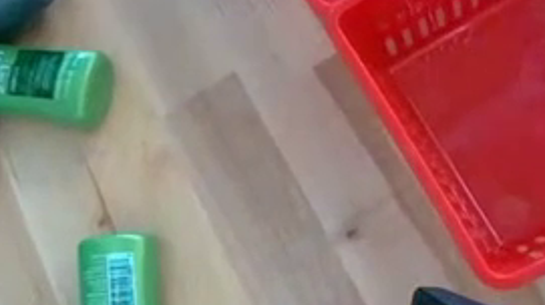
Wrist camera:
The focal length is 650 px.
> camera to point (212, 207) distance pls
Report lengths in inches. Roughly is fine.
Roughly 12 in.
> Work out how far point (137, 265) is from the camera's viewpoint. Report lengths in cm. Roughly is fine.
Roughly 28 cm.
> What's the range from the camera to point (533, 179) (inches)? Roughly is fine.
Roughly 11 in.
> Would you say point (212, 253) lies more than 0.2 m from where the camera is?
Yes.
